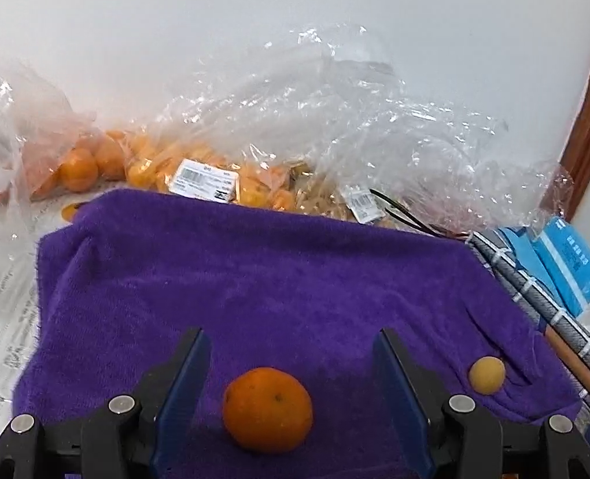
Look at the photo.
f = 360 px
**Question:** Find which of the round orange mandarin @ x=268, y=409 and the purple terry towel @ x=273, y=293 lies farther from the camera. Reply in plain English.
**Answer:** That's the purple terry towel.

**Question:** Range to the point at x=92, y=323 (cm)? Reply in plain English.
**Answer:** I'd say 15.5 cm.

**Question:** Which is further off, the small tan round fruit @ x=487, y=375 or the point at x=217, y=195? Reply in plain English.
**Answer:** It would be the point at x=217, y=195.

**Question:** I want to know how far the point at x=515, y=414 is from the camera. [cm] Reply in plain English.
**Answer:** That's 19.5 cm.

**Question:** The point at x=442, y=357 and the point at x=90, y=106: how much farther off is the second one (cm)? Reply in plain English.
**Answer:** My estimate is 10.7 cm.

